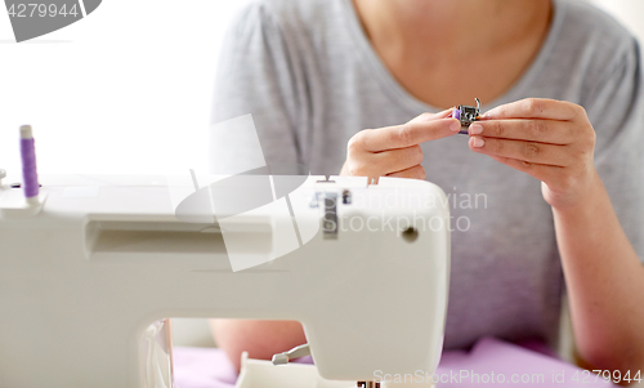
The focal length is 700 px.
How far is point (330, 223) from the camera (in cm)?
57.3
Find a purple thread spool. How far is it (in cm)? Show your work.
Position in the image: (28, 165)
Endpoints: (25, 125), (32, 203)
Apparent size = √((32 − 25)² + (203 − 125)²) = 78 px
True size ≈ 6.2 cm
Depth = focal length × true size / apparent size = 700 × 6.2 / 78 = 55.6 cm
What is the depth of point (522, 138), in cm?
66.2
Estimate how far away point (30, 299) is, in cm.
58.6
